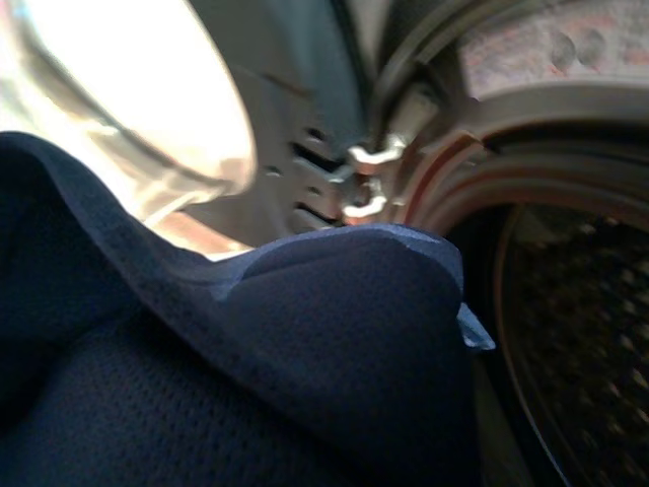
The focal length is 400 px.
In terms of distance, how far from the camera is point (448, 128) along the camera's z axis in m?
0.171

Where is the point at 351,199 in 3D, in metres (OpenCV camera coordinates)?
(0.018, -0.027, 0.251)

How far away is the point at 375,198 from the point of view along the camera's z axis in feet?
0.828

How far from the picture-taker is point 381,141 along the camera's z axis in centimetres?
22.9

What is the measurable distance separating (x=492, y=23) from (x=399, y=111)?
0.259 ft

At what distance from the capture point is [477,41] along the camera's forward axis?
0.439 feet

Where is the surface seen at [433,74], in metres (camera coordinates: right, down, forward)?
(0.046, -0.070, 0.165)

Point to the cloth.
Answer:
(255,386)

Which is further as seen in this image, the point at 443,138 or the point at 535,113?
the point at 443,138

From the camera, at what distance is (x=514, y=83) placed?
0.125 metres

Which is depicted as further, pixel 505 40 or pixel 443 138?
pixel 443 138

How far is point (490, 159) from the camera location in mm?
153

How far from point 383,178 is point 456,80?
0.093 meters

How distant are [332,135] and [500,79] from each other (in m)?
0.101

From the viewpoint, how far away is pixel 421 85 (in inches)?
6.92

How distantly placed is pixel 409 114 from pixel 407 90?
0.012 m

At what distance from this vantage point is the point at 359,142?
0.738 feet
